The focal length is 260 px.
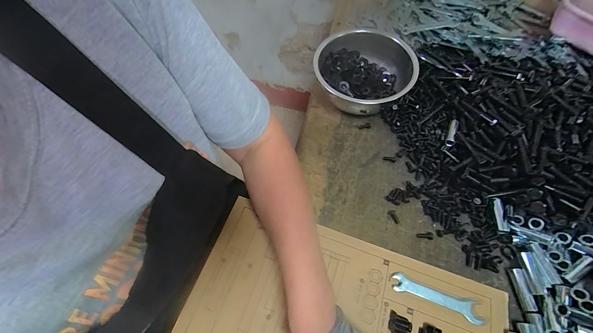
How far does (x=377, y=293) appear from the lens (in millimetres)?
326

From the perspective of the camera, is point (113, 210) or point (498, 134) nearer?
point (113, 210)

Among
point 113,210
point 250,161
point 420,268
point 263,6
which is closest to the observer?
point 113,210

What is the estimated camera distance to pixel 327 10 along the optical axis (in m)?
0.706

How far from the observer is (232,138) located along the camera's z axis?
0.281 m

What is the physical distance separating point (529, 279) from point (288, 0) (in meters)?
0.816

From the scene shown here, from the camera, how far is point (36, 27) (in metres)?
0.138

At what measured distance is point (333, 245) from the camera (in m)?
0.354

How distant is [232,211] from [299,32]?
677 mm

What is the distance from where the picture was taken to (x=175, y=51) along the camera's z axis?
8.00 inches

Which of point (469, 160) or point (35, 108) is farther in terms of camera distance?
point (469, 160)

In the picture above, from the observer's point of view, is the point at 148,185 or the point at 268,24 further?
the point at 268,24

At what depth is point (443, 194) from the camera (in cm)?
38.0

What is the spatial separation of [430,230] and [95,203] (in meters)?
0.377

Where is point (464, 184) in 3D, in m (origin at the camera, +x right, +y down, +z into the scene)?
(0.241, 0.026, 0.375)

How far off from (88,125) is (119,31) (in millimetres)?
61

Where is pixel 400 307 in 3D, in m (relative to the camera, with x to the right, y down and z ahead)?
(0.126, 0.171, 0.318)

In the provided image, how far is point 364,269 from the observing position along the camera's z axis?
33.9 cm

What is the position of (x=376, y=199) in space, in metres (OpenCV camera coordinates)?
(0.119, 0.049, 0.389)

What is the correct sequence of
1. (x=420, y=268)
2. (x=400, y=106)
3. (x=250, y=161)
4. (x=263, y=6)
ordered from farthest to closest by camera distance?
(x=263, y=6), (x=400, y=106), (x=420, y=268), (x=250, y=161)

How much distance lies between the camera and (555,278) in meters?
0.312

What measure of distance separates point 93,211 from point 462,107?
1.507ft

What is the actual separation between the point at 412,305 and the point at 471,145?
0.238 meters
